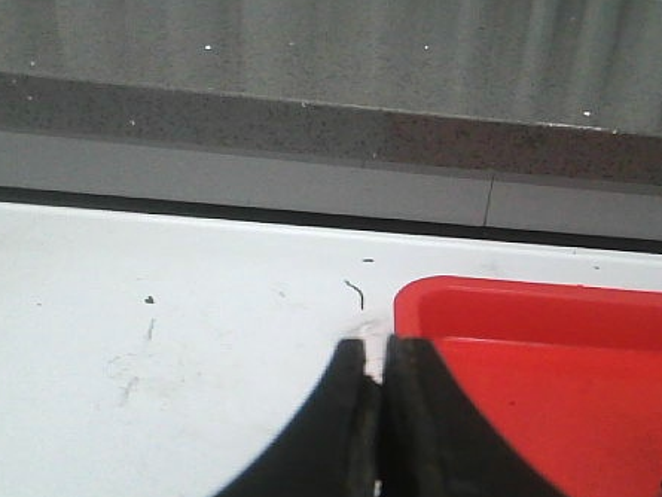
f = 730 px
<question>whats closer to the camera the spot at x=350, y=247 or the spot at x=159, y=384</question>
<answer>The spot at x=159, y=384.</answer>
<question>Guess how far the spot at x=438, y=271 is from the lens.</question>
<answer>Around 19.9 in.</answer>
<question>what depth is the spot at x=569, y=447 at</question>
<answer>Around 14.0 in.</answer>
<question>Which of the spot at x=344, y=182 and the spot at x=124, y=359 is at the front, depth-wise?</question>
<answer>The spot at x=124, y=359.</answer>
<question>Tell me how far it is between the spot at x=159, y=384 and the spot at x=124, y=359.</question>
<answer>Around 1.2 in.</answer>
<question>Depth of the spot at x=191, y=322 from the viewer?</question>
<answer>Around 17.1 in.</answer>
